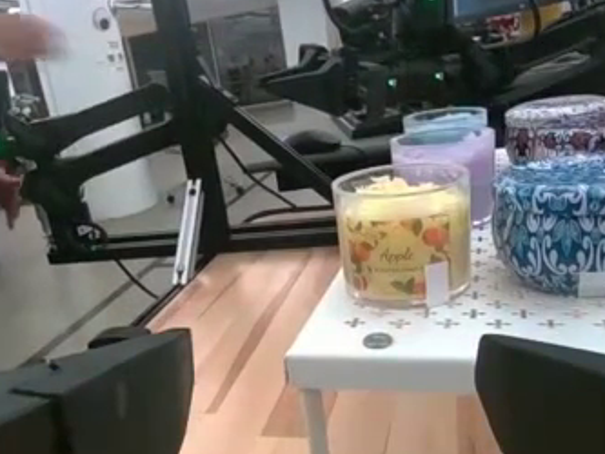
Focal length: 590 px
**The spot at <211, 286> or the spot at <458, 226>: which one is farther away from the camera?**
The spot at <211, 286> is more distant.

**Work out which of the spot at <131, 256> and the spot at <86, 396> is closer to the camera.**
The spot at <86, 396>.

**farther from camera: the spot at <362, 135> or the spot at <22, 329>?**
The spot at <22, 329> is farther.

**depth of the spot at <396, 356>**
That's 18.3 centimetres.

